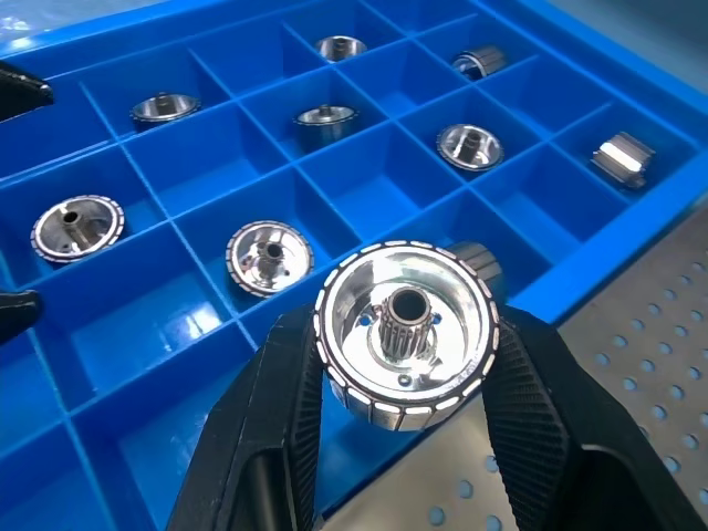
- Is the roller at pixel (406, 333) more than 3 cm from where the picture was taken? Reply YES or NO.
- YES
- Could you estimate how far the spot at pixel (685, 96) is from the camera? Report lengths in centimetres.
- 21.5 cm
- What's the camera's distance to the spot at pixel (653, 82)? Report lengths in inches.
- 8.6 in
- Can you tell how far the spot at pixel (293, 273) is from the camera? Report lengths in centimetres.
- 18.7 cm
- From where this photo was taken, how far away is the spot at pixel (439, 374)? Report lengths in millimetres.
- 82 mm
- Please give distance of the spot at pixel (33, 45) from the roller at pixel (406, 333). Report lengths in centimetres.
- 21.8 cm
